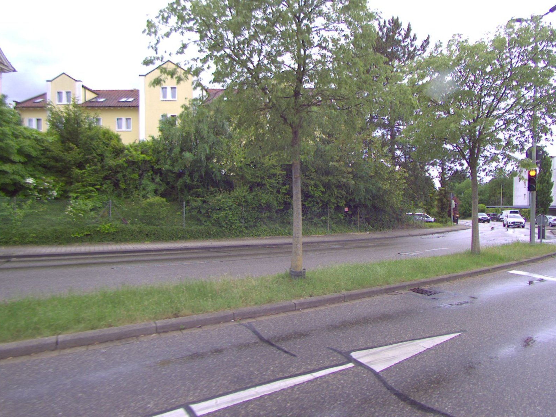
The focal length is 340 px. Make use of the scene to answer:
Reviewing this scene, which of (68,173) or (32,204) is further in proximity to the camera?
(68,173)

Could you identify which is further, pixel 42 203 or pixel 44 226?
pixel 42 203

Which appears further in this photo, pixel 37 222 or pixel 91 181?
pixel 91 181

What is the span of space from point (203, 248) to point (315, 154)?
1213cm

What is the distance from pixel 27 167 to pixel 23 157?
73 centimetres

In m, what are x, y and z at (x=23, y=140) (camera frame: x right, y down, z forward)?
(-10.27, -2.64, 14.14)

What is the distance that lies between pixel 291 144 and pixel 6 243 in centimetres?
1170

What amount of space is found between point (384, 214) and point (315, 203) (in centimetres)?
749

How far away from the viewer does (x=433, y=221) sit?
3418cm

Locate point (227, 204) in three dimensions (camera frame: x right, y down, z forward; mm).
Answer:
(-2442, -163, 16769)

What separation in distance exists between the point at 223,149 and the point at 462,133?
11.7 m

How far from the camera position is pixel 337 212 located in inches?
853

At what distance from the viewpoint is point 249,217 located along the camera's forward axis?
57.2 ft

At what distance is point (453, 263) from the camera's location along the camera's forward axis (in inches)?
324

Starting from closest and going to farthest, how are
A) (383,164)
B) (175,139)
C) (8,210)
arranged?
(8,210) → (175,139) → (383,164)

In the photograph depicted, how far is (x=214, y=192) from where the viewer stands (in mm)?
16892

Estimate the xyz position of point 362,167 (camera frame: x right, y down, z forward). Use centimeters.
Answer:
(558, -259, 2229)

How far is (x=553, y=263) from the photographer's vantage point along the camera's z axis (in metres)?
9.51

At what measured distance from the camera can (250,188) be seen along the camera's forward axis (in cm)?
1888

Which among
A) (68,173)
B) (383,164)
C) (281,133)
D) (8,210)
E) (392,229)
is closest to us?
(281,133)

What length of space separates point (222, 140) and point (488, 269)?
12.2 m

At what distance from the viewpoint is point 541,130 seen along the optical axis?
9.22 meters

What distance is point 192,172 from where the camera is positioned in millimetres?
16481
